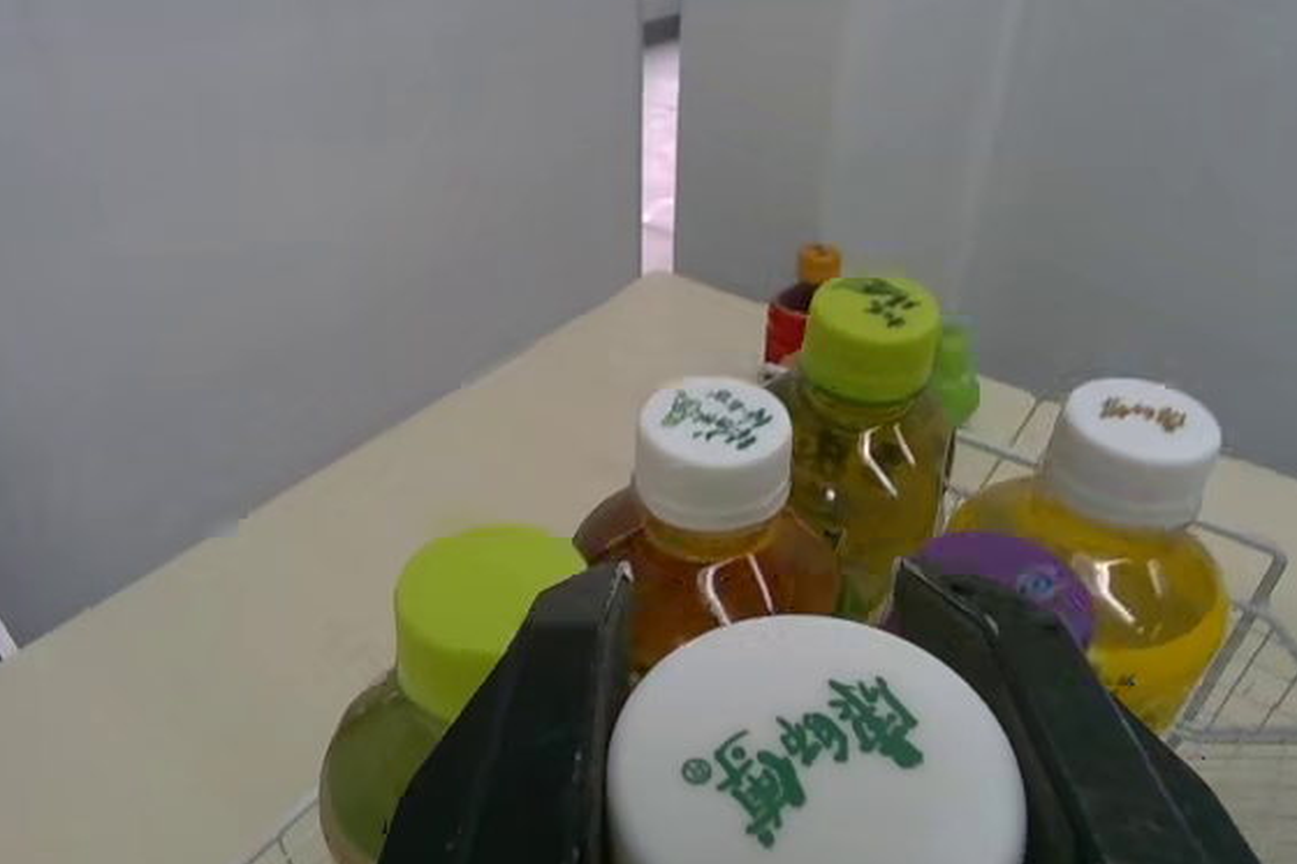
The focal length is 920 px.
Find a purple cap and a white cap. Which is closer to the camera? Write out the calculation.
Purple cap: at (1004, 559), depth ~ 15.6 cm
White cap: at (814, 788), depth ~ 6.6 cm
Depths: 6.6 < 15.6
Closer to the camera: white cap
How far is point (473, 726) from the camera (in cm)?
6.9
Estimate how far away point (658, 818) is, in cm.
6.5
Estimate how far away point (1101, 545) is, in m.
0.19
